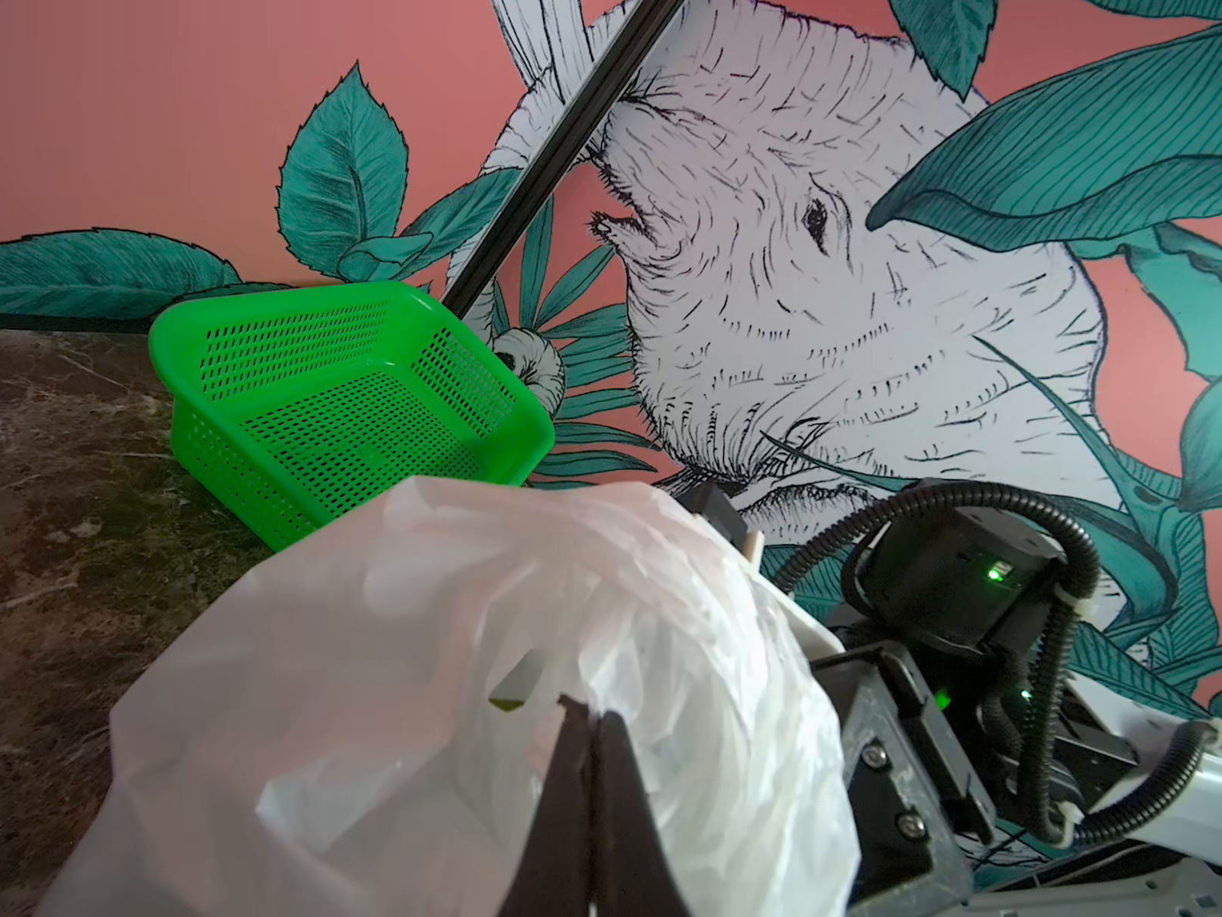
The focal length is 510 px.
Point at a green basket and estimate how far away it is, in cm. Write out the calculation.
Position in the image: (338, 390)
Edge pixels: (171, 442), (493, 354)
Size in pixels = sqrt((493 - 171)^2 + (442 - 354)^2) = 334 px
Actual size: about 35.7 cm
Distance from the camera = focal length * actual size / size in pixels = 510 * 35.7 / 334 = 54.5 cm
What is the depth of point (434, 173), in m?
0.616
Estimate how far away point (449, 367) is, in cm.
67.0
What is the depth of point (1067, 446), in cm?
53.9
